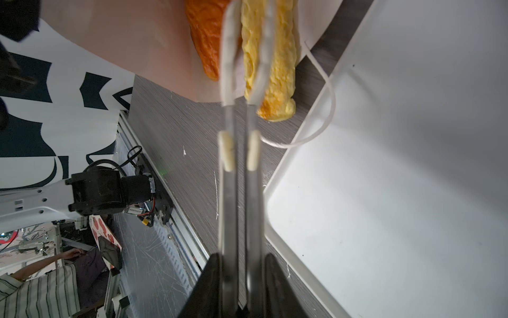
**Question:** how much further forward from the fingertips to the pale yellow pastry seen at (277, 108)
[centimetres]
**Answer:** 11.7 cm.

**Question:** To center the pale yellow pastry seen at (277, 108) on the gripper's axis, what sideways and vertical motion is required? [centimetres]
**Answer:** Right by 3.7 cm / up by 5.1 cm.

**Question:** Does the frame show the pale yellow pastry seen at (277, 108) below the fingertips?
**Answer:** No.

